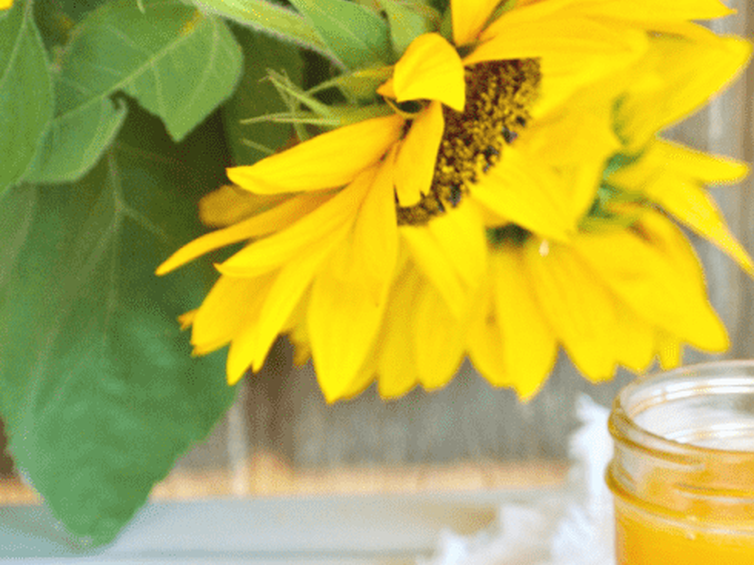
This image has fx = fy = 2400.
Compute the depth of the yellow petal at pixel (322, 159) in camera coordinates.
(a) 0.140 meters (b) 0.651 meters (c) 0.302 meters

(b)

